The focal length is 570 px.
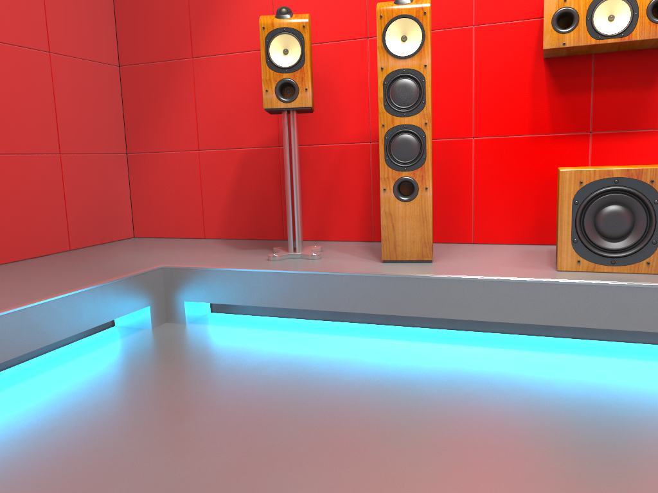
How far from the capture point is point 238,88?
120 inches

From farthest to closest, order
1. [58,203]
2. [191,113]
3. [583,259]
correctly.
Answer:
1. [191,113]
2. [58,203]
3. [583,259]

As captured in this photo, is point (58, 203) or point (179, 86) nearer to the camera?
point (58, 203)

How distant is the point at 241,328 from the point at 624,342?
1.44 m

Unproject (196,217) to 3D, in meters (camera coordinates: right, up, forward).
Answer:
(-0.76, 0.17, 3.26)

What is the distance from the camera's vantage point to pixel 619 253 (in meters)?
1.96

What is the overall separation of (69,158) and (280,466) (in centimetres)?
231

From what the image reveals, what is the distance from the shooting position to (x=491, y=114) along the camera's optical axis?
2.61 meters

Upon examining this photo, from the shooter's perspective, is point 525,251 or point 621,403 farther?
point 525,251

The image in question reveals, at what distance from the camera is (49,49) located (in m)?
2.84

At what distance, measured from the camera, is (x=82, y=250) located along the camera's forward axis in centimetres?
297

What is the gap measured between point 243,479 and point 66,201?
222cm

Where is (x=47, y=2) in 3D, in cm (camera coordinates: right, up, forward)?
(-139, 121, 282)

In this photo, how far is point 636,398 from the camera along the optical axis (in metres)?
1.55

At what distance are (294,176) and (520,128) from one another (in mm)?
1046

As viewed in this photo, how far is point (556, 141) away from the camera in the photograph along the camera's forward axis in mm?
2532

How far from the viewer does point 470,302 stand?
1985 millimetres

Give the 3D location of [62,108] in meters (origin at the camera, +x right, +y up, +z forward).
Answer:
(-1.36, 0.71, 2.92)

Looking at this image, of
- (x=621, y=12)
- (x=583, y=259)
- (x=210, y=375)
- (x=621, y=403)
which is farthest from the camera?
(x=621, y=12)

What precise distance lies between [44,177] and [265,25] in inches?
54.0

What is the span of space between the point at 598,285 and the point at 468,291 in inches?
16.1

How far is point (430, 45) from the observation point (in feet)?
7.05

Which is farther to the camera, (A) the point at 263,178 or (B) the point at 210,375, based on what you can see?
(A) the point at 263,178
